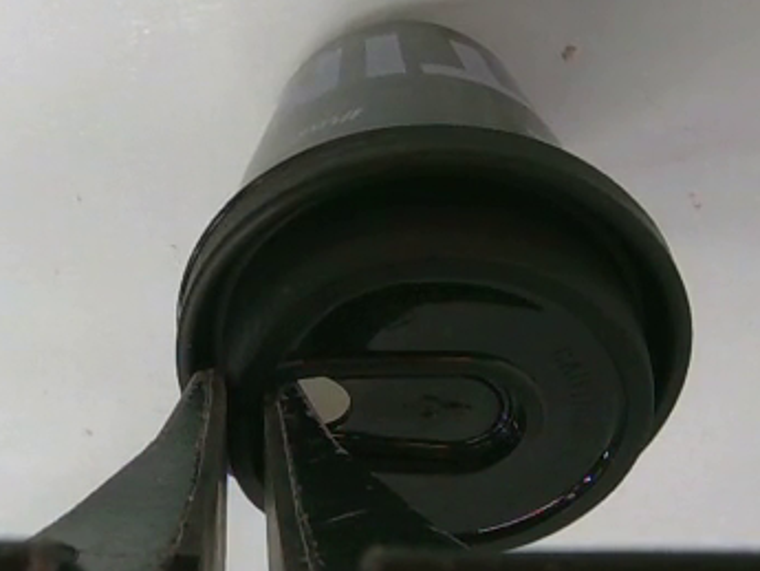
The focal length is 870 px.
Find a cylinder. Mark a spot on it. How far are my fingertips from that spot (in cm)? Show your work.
Where the fingertips would meet: pixel (247, 383), depth ≈ 14.9 cm
Cylinder: pixel (417, 263), depth ≈ 13.2 cm
Forward = object depth − fingertip depth = 13.2 − 14.9 = -1.7 cm
Right of the fingertips ≈ 2.6 cm
Down from the fingertips ≈ -2.0 cm
Straight-line distance = √(forward² + right² + down²) = √((-1.7)² + 2.6² + (-2.0)²) = 3.7 cm
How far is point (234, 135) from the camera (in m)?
0.245
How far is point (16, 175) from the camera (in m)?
0.260
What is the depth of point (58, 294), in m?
0.286
